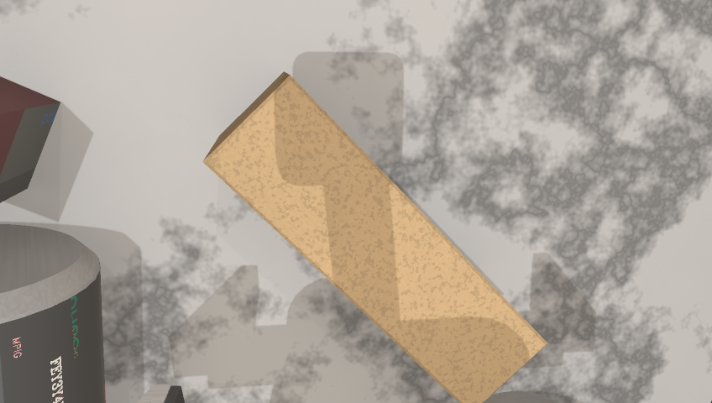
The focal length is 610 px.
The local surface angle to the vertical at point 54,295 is 17°.
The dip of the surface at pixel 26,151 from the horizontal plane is 90°.
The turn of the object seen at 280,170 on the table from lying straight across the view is 46°.
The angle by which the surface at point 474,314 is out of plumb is 90°.
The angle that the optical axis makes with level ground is 75°.
